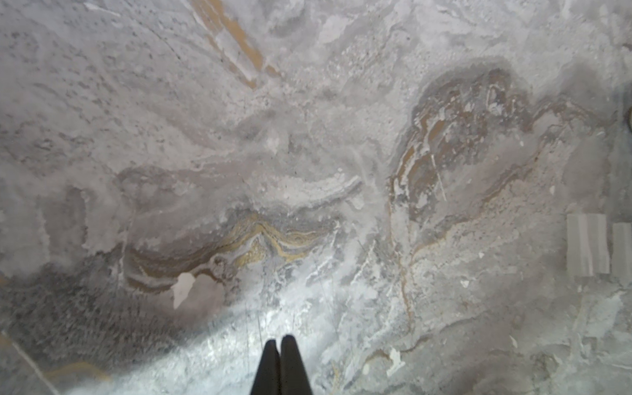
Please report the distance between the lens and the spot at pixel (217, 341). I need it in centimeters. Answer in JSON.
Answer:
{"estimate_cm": 11.0}
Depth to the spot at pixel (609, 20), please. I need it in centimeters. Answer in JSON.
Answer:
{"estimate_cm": 22.2}
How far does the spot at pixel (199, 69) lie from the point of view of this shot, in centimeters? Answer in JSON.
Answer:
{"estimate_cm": 9.7}
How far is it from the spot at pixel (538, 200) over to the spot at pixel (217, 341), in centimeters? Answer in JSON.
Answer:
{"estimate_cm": 21.2}
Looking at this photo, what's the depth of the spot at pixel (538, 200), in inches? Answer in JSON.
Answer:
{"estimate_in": 8.1}
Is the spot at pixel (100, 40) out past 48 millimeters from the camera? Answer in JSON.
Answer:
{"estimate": true}
